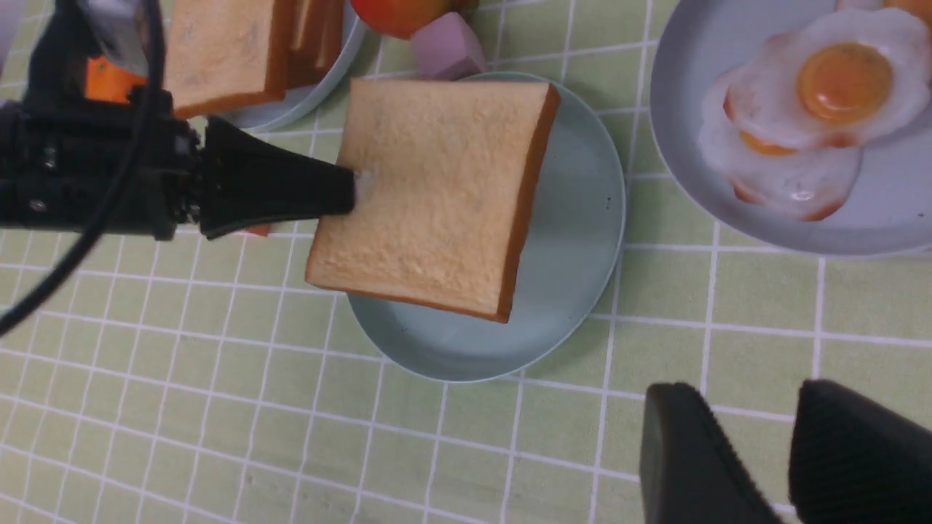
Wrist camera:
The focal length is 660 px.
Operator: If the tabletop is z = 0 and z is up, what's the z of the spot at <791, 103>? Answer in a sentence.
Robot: Measured up from the tabletop, the spot at <791, 103> is at 0.8 inches.
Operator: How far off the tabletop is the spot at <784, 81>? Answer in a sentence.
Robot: Measured up from the tabletop, the spot at <784, 81> is at 0.8 inches.
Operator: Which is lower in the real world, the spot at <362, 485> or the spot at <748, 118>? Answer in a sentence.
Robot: Of the spot at <362, 485> and the spot at <748, 118>, the spot at <362, 485> is lower.
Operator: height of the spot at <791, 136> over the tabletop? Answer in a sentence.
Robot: Measured up from the tabletop, the spot at <791, 136> is at 0.8 inches.
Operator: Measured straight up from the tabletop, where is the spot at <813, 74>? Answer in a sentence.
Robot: Relative to the tabletop, the height of the spot at <813, 74> is 0.9 inches.
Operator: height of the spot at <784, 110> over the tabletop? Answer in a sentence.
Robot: The spot at <784, 110> is 0.8 inches above the tabletop.
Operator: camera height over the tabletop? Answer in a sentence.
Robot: The camera is 13.4 inches above the tabletop.
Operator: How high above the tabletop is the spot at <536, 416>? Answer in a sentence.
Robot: The spot at <536, 416> is 0.0 inches above the tabletop.
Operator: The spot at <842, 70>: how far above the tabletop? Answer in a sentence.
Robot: The spot at <842, 70> is 0.9 inches above the tabletop.
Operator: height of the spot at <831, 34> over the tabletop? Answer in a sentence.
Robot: Relative to the tabletop, the height of the spot at <831, 34> is 0.7 inches.
